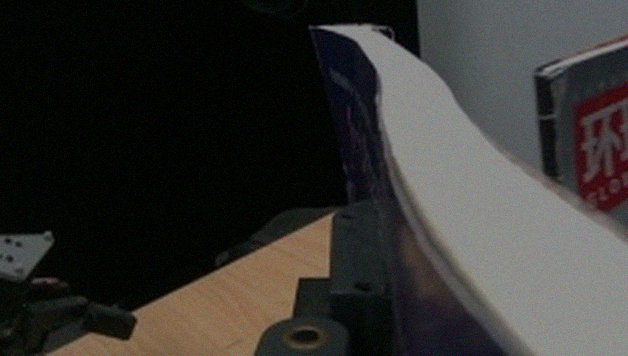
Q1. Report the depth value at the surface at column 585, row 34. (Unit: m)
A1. 1.47 m

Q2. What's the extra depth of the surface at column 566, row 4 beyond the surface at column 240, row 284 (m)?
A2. 0.82 m

